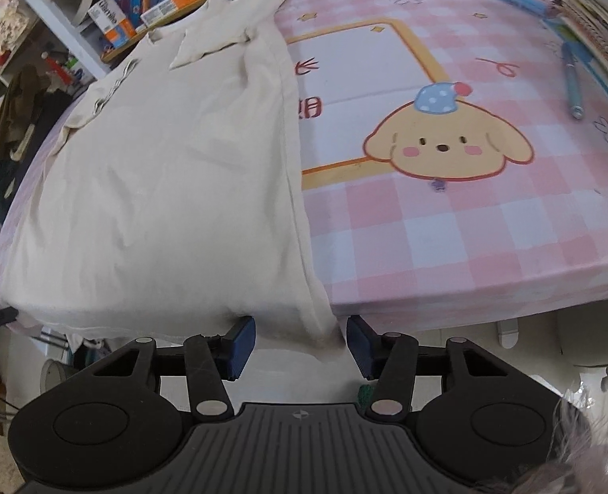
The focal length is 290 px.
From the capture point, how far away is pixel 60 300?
0.200m

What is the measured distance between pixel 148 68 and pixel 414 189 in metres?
0.476

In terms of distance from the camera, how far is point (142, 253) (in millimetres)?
183

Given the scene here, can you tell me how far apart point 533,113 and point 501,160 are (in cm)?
6.1

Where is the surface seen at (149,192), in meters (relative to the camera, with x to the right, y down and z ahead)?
(-0.121, -0.043, 0.209)

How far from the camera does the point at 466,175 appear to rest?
5.41 inches

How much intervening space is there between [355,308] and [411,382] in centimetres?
6.8

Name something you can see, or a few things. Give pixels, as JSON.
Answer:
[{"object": "pen", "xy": [572, 85]}]

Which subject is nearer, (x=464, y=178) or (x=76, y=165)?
(x=464, y=178)

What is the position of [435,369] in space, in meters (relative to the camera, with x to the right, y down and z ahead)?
(0.041, 0.038, 0.080)

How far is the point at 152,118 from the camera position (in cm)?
27.1

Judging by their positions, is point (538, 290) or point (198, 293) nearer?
point (538, 290)

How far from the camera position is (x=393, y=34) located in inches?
8.49

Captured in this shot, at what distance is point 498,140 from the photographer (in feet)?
0.457

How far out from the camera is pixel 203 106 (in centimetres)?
23.8

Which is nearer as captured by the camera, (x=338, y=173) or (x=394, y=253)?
(x=394, y=253)

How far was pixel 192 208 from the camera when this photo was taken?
181 mm

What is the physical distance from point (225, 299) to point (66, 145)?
1.623 feet
